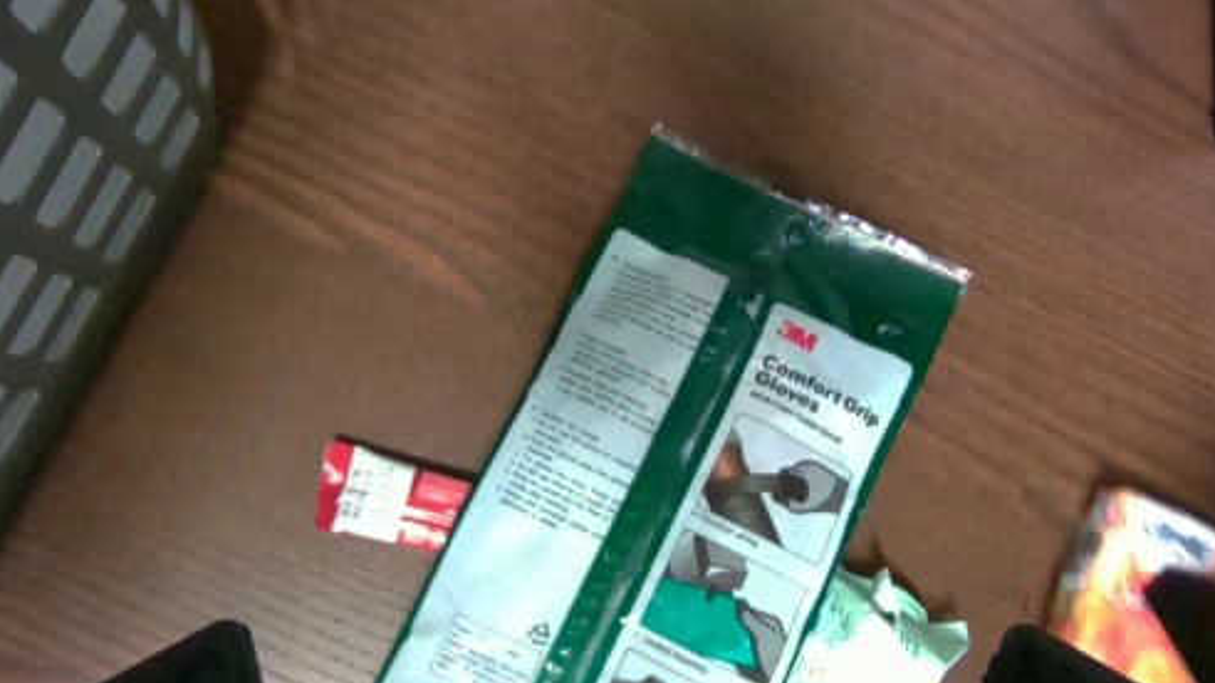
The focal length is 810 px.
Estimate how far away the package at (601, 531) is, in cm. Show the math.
Real span ~ 13.0 cm
Edges: (483, 473), (805, 633)
Span in pixels = sqrt((805 - 483)**2 + (633 - 473)**2) = 360 px
Depth = focal length * real span / span in pixels = 810 * 13.0 / 360 = 29.2 cm
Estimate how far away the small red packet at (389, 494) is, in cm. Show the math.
Real span ~ 3.2 cm
Edges: (377, 538), (401, 458)
Span in pixels = sqrt((401 - 377)**2 + (538 - 458)**2) = 84 px
Depth = focal length * real span / span in pixels = 810 * 3.2 / 84 = 30.9 cm
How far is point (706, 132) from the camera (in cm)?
34.5
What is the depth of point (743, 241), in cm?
31.8
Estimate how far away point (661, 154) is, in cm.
32.8
